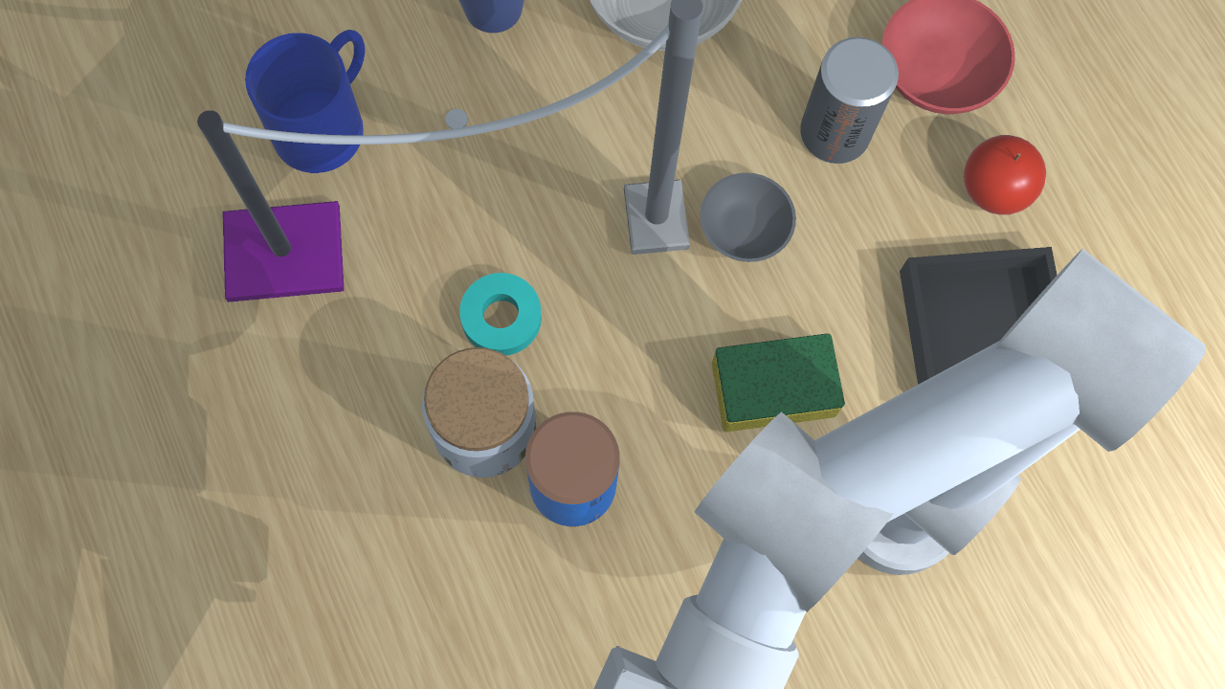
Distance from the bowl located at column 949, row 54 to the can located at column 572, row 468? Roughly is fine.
0.56 metres
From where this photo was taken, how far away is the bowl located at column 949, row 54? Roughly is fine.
1.30 metres
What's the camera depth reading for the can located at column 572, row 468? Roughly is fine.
1.06 metres
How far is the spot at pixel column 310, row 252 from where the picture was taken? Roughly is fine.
1.21 metres
